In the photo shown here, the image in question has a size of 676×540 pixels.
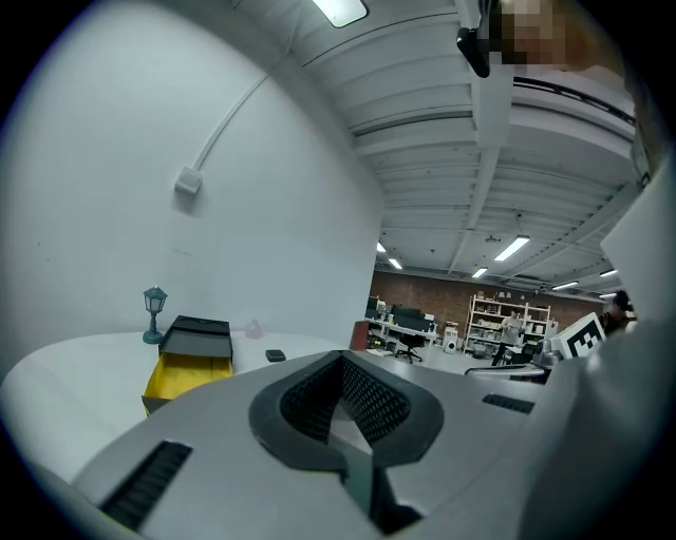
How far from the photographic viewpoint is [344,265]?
1.448 m

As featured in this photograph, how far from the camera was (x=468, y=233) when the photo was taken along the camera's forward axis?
2308 mm

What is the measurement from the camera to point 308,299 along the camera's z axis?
1.100 meters

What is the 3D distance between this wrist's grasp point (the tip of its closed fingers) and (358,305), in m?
1.735

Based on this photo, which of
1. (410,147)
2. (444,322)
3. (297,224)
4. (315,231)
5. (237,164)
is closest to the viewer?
(237,164)

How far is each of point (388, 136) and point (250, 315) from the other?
179.7cm

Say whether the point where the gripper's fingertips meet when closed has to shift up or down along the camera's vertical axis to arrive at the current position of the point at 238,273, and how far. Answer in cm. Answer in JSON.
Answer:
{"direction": "up", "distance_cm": 5.0}

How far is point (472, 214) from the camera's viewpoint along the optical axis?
182.0 centimetres

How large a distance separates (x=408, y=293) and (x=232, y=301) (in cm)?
549.6

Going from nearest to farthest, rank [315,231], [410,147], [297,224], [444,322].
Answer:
1. [297,224]
2. [315,231]
3. [410,147]
4. [444,322]

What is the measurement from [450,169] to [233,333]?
2.446 meters

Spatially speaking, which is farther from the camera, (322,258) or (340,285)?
(340,285)

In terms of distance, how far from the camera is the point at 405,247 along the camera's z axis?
420.4cm

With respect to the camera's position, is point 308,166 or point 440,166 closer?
point 308,166

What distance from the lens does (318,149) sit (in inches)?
38.55

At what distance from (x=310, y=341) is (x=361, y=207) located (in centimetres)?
139.0

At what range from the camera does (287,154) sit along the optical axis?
0.789 meters

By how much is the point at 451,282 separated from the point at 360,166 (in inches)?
201.59

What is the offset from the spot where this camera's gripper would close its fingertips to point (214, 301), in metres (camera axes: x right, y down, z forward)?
(-0.546, 0.071, 0.482)

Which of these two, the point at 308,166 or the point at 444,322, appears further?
the point at 444,322

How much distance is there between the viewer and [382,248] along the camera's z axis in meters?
4.049

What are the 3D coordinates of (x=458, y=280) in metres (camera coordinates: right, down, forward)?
(4.096, 0.241, 4.625)

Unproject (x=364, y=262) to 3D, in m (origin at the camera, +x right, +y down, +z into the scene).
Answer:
(0.312, -0.124, 1.802)

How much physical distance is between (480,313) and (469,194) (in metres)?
4.676

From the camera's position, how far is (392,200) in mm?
2376

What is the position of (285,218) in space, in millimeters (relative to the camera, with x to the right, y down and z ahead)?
(-297, -311, 861)

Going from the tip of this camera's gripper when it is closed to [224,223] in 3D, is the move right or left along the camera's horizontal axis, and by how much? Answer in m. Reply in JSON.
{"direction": "left", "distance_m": 0.501}
